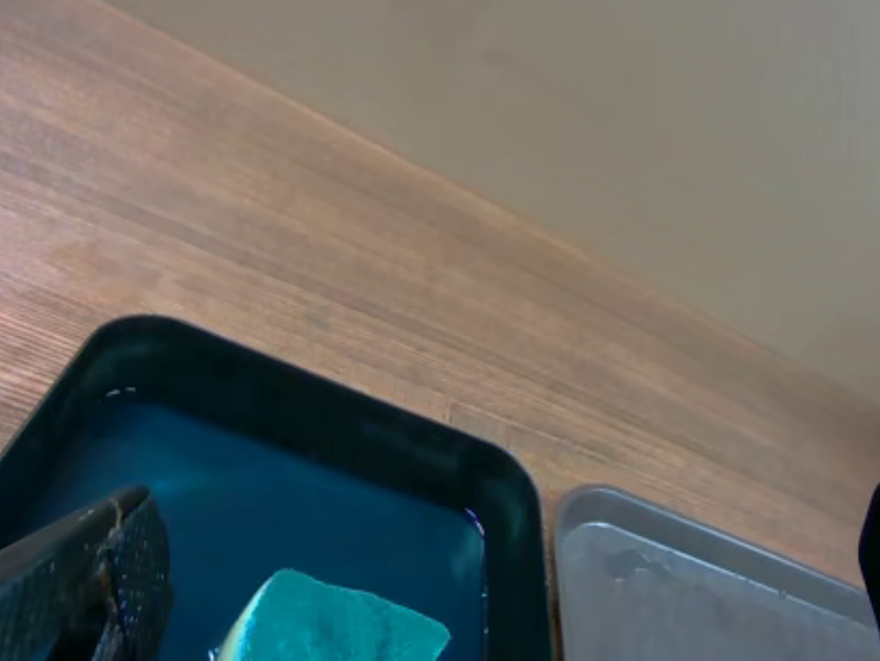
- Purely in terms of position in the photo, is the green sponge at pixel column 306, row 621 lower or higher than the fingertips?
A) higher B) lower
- B
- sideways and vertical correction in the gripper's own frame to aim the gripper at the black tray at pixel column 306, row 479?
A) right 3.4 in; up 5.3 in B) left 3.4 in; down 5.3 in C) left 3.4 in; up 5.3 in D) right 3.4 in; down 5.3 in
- B
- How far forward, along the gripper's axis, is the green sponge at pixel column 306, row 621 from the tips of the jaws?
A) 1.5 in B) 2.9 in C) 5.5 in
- B
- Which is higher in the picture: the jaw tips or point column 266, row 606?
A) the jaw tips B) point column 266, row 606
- A
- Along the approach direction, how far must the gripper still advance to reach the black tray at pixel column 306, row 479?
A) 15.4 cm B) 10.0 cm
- A
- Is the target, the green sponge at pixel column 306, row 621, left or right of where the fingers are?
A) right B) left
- B
